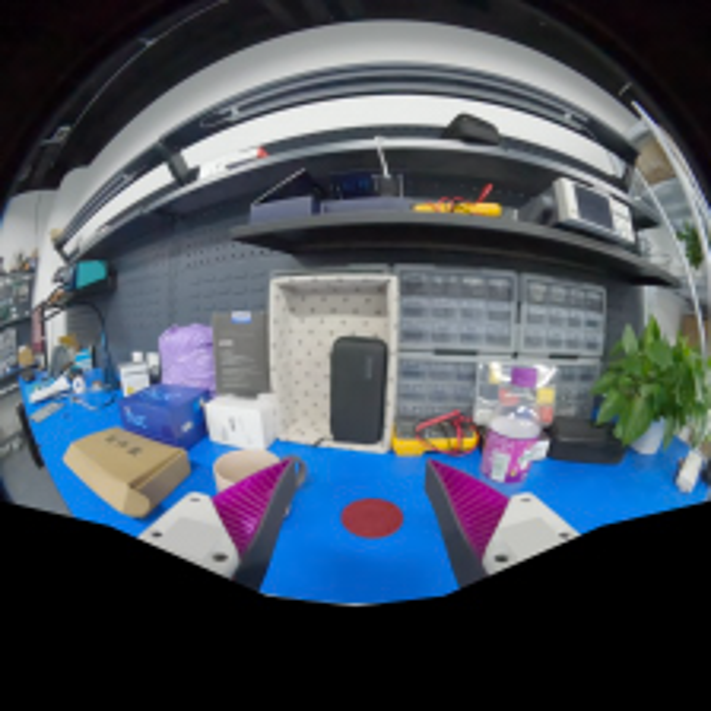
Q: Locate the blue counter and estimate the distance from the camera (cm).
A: x=350, y=557, 27.0 cm
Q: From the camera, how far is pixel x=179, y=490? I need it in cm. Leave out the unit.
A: 35.2
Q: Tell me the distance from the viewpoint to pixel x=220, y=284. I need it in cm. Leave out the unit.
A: 83.6
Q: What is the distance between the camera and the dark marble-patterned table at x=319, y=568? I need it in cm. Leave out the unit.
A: not in frame
